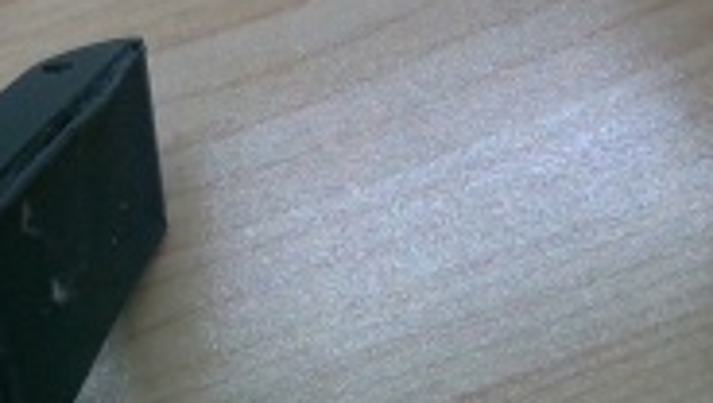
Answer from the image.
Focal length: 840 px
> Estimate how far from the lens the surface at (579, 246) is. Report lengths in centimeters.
10.2 centimeters
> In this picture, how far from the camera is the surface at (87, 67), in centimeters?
8.5 centimeters
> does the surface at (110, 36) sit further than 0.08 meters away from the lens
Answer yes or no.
yes
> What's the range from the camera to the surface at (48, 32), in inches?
4.6 inches
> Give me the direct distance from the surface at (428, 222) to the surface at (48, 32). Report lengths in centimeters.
5.8 centimeters
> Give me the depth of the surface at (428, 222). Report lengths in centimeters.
10.5 centimeters
